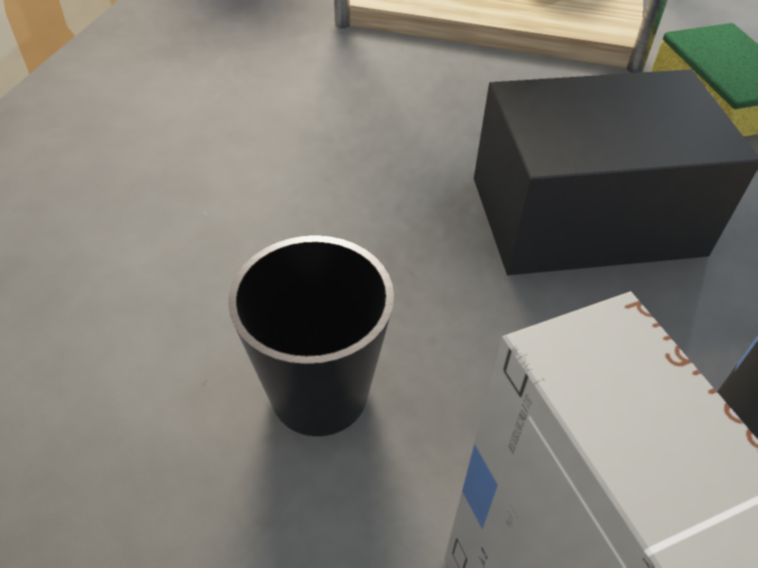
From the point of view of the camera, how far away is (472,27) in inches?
21.37

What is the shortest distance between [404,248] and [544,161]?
3.87 inches

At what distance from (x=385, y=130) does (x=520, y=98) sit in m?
0.122

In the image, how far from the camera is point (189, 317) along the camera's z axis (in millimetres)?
370

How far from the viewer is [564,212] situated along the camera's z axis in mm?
360

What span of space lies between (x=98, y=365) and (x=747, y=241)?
1.219ft

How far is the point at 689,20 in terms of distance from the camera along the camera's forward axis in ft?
1.919

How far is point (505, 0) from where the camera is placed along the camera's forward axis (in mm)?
564

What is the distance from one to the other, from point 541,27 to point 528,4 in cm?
3.7

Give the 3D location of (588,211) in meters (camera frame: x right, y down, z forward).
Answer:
(0.109, -0.038, 0.362)

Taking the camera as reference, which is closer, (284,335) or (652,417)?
(652,417)

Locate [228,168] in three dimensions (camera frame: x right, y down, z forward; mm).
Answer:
(-97, -75, 449)

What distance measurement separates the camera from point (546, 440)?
0.541 ft

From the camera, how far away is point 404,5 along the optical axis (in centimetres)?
55.6

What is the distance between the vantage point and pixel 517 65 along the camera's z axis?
21.03 inches

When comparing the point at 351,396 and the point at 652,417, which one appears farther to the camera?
the point at 351,396

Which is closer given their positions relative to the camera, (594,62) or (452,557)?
(452,557)
